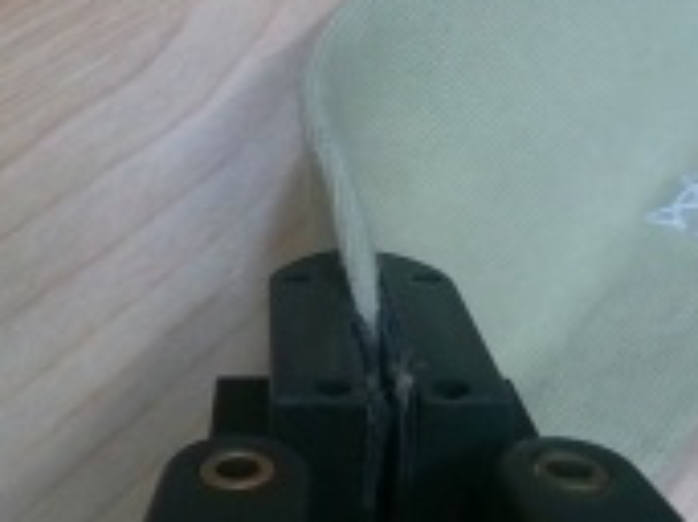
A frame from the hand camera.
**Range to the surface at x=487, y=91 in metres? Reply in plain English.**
The camera depth at the surface at x=487, y=91 is 0.125 meters.

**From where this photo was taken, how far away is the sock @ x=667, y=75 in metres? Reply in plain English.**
The sock @ x=667, y=75 is at a depth of 0.137 meters.

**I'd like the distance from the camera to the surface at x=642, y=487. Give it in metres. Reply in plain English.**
From the viewpoint of this photo, the surface at x=642, y=487 is 0.071 meters away.

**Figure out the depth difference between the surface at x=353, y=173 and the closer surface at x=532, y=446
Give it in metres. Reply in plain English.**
Taking the surface at x=532, y=446 as the reference, the surface at x=353, y=173 is farther away by 0.035 meters.

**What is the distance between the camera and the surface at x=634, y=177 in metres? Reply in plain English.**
The distance from the camera to the surface at x=634, y=177 is 0.125 meters.

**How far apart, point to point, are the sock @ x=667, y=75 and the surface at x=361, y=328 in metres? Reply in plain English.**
The real-world distance between the sock @ x=667, y=75 and the surface at x=361, y=328 is approximately 0.074 meters.

